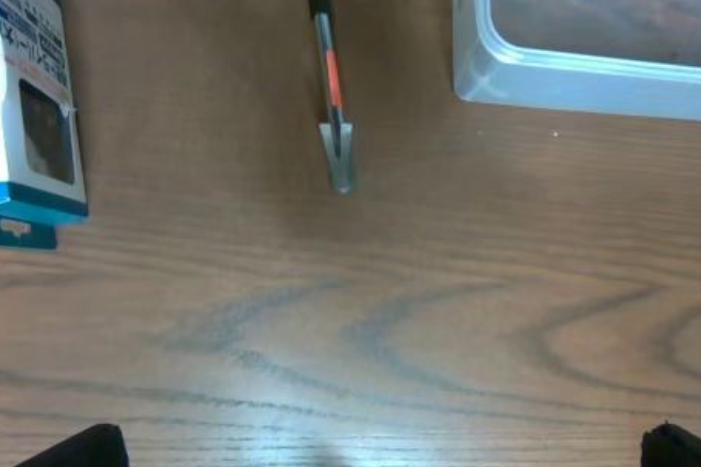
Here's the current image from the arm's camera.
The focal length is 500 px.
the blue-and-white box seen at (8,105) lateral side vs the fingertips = Left
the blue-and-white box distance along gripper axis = 0.162 m
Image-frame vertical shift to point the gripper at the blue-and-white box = Up
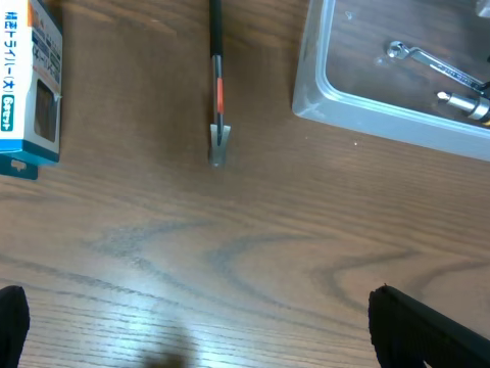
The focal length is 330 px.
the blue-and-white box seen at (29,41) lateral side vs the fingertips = Left
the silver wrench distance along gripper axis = 0.312 m
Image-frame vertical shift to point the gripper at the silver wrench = Up
